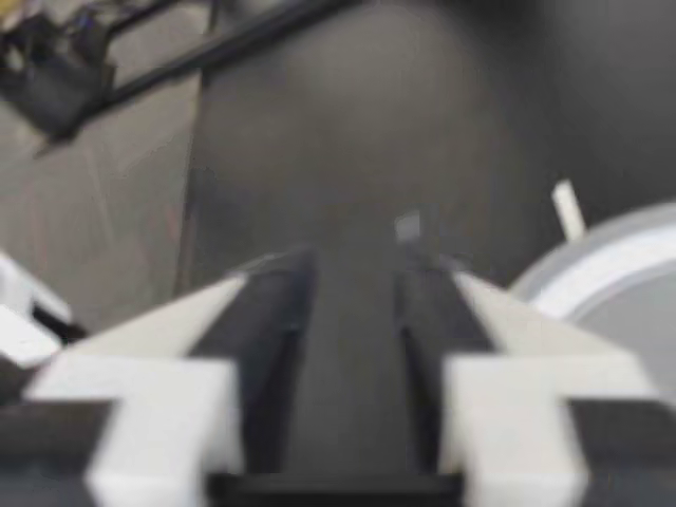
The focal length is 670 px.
The plate at (623, 269) appears at a camera distance of 38.2 cm.
Relative to point (662, 303), point (491, 17) is further back by 20.7 cm.
Point (483, 55) has a depth from the camera of 54.6 cm.
The distance from the camera to point (643, 213) comes out to 39.0 cm.
